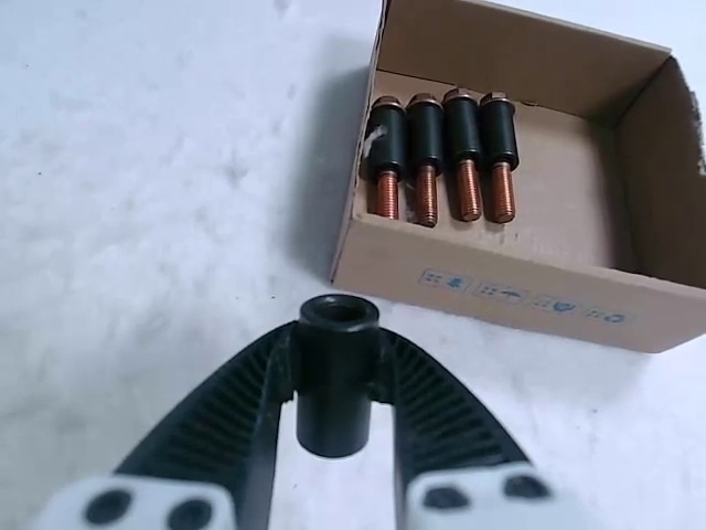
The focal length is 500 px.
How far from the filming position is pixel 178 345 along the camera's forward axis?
188 millimetres

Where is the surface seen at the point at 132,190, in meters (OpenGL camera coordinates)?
(-0.103, 0.033, -0.220)

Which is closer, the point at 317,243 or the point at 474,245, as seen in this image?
the point at 474,245

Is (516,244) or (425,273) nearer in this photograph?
(425,273)

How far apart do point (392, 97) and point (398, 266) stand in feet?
0.32

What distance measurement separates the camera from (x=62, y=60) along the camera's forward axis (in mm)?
252

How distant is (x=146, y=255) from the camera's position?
205mm

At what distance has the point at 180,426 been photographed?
0.303 ft

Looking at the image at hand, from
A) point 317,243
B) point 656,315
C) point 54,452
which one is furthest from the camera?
point 317,243

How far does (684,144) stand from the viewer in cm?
23.2

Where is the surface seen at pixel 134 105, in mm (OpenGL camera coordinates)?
(-114, 78, -245)

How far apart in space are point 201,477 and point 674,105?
10.40 inches

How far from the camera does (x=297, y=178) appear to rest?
0.783ft

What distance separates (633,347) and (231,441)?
7.41 inches

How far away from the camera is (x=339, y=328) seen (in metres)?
0.12

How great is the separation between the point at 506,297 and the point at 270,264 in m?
0.10

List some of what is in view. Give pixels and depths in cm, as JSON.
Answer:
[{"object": "black sleeve", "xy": [337, 381], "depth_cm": 12.3}, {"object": "cardboard box", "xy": [507, 292], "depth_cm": 19.1}]

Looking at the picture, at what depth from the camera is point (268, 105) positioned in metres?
0.26
